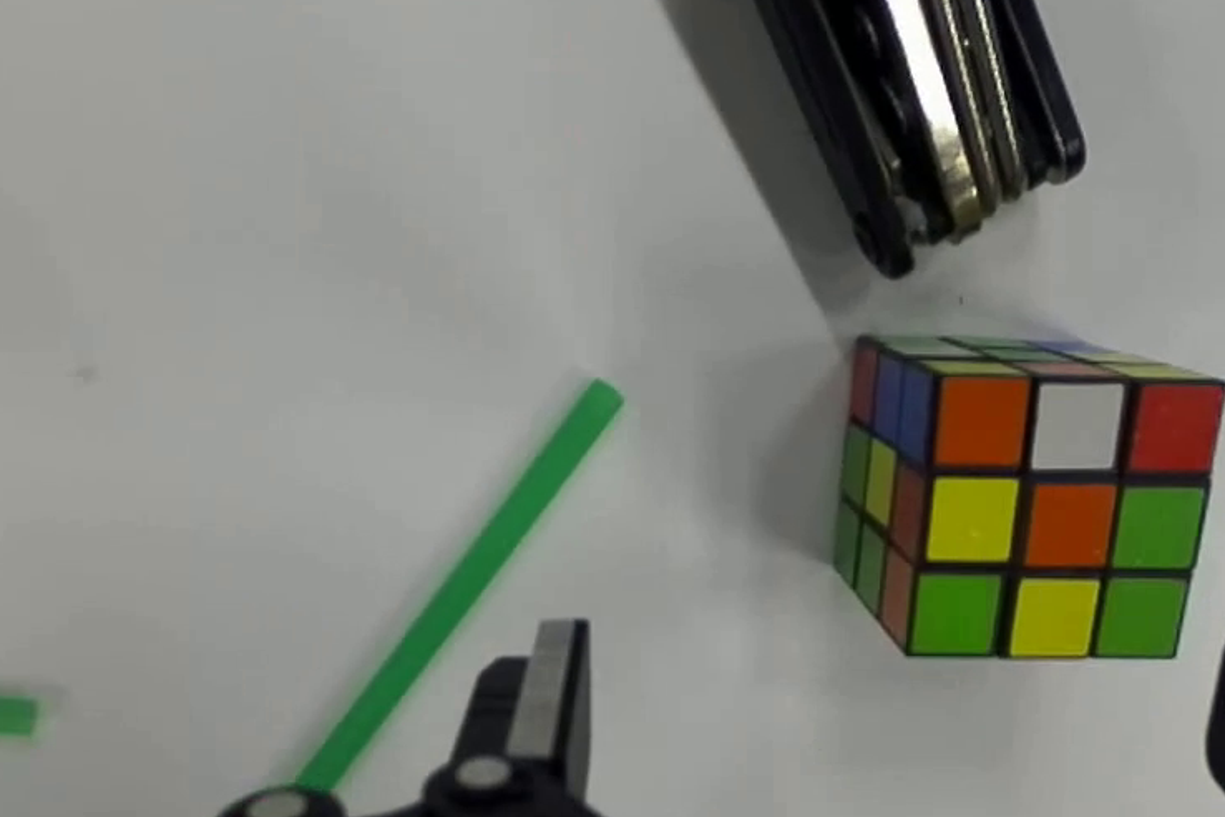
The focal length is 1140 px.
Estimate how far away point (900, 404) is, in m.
0.213
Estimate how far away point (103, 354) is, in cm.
23.4
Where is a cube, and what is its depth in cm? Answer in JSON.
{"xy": [1024, 497], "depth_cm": 19.9}
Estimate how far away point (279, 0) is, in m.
0.217
